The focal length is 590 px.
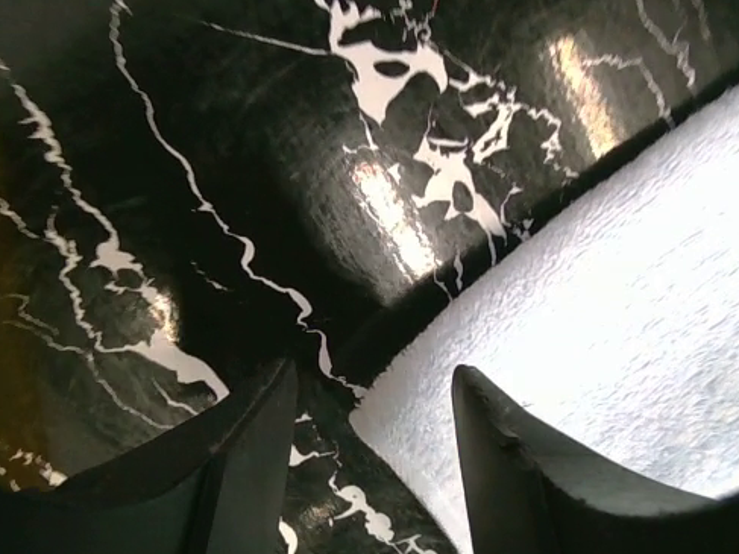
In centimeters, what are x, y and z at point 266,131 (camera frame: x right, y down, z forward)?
(-2.8, -4.0, 16.5)

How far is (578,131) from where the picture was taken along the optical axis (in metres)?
0.185

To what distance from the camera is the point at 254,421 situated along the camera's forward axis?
100 mm

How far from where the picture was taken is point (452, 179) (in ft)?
0.589

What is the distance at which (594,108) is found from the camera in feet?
0.603

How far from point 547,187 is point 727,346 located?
0.308 ft

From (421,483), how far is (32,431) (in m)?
0.115

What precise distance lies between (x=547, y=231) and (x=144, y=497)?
14.9 cm

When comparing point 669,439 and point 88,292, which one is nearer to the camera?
point 88,292

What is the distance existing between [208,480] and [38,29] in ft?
0.421

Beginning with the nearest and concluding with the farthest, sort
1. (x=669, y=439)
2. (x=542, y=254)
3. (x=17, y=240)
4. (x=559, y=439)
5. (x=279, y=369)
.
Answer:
(x=559, y=439) → (x=279, y=369) → (x=17, y=240) → (x=542, y=254) → (x=669, y=439)

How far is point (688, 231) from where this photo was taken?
0.640ft

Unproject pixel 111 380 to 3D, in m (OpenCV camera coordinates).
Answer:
(-0.075, 0.030, 0.172)

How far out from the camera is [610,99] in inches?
7.25

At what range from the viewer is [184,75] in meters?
0.158

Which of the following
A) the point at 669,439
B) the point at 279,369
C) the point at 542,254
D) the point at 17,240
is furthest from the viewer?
the point at 669,439

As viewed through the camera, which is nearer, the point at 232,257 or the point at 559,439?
the point at 559,439

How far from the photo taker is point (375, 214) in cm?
17.7

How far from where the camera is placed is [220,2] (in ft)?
0.511

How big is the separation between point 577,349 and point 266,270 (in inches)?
4.08

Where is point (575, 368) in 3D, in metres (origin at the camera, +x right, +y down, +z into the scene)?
(0.069, 0.030, 0.194)

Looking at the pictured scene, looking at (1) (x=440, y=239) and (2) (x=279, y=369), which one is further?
(1) (x=440, y=239)

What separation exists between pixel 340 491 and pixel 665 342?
124 mm
